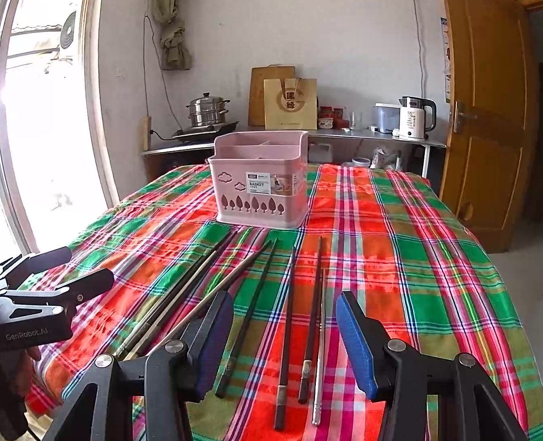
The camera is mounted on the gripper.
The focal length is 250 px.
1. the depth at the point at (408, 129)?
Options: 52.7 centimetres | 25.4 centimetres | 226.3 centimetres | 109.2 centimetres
109.2 centimetres
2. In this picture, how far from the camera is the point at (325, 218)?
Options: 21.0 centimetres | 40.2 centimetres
40.2 centimetres
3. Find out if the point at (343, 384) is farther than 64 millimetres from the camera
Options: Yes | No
Yes
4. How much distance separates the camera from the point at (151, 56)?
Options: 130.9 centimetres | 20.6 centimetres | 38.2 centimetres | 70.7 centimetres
130.9 centimetres
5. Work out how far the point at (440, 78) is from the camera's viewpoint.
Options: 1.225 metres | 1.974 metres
1.225 metres
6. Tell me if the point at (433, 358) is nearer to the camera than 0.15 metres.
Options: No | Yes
Yes
